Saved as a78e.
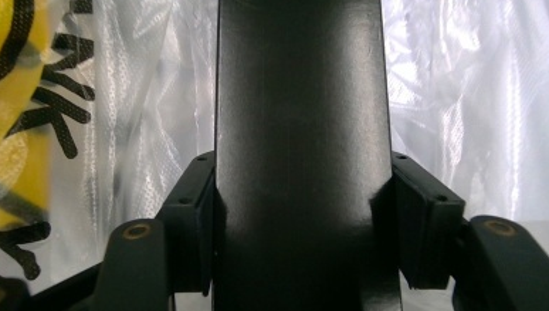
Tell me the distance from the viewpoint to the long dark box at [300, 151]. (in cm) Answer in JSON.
{"result_cm": 7.9}
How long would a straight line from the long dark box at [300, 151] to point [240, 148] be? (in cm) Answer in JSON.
{"result_cm": 1.5}
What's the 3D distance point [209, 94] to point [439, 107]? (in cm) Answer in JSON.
{"result_cm": 10.9}
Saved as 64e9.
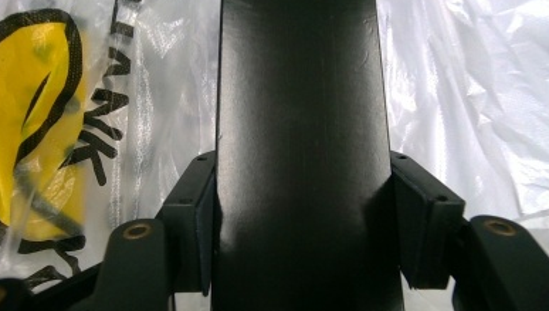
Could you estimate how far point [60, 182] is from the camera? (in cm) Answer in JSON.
{"result_cm": 13.0}
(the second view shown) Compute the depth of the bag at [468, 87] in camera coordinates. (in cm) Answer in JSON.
{"result_cm": 18.2}
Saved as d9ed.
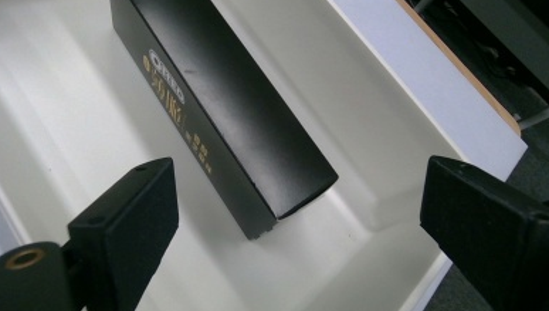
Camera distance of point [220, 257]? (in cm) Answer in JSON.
{"result_cm": 19.3}
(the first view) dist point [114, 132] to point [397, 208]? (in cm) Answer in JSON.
{"result_cm": 10.8}
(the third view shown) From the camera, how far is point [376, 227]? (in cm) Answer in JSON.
{"result_cm": 23.7}
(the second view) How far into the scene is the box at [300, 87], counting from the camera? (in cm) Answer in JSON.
{"result_cm": 8.5}
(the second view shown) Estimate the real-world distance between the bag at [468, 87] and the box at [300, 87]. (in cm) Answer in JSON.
{"result_cm": 14.7}
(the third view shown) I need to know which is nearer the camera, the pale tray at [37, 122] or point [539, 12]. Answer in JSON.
{"result": "pale tray at [37, 122]"}
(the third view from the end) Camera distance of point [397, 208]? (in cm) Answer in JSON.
{"result_cm": 7.7}
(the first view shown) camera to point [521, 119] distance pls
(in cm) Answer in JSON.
{"result_cm": 14.9}
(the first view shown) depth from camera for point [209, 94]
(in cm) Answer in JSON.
{"result_cm": 13.7}
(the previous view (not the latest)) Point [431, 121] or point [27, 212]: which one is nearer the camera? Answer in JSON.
{"result": "point [27, 212]"}
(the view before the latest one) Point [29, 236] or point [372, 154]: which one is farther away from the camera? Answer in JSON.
{"result": "point [29, 236]"}
